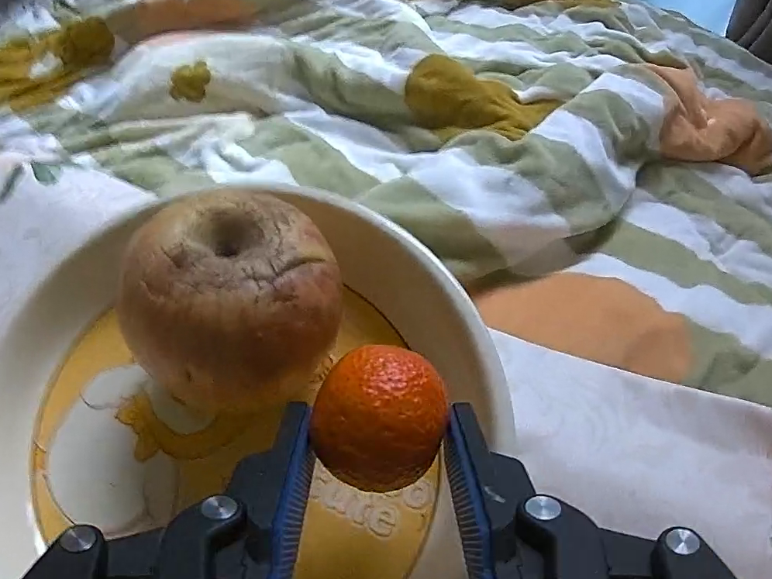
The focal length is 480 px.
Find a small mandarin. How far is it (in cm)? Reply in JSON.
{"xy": [380, 428], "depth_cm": 10.3}
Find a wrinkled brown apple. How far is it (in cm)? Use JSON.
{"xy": [230, 304], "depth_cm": 11.7}
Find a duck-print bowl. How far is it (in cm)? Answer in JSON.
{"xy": [477, 342], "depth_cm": 14.2}
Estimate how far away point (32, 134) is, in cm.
61.2
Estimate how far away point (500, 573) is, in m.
0.067
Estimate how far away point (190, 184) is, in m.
0.486
